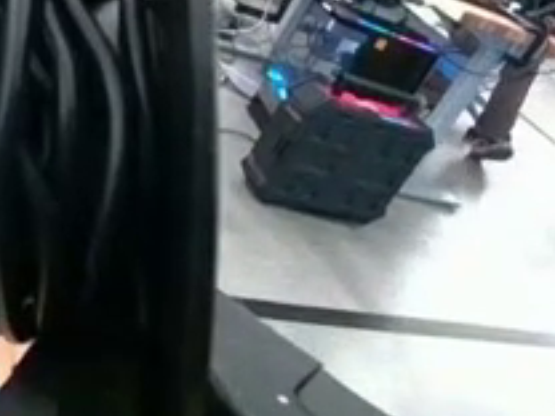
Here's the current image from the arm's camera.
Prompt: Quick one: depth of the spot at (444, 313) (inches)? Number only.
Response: 109.6

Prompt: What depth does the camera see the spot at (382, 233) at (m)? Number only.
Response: 3.064

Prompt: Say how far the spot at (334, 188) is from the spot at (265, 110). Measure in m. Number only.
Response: 0.489

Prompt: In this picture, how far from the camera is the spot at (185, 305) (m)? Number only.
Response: 0.075

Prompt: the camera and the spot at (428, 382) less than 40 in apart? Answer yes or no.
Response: No.

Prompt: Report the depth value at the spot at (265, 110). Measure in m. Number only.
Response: 3.207

